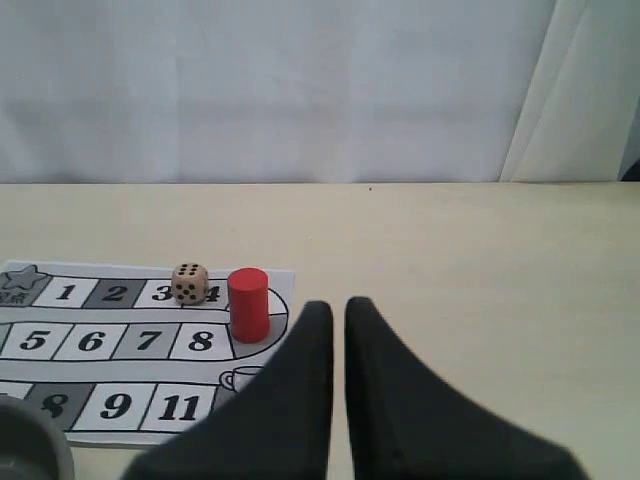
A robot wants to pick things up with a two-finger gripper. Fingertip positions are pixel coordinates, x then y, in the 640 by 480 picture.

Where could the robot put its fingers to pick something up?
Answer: [[216, 311], [281, 305]]

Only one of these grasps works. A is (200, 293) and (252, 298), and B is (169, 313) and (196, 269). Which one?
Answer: B

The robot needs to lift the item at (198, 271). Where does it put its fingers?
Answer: [[166, 288], [218, 293]]

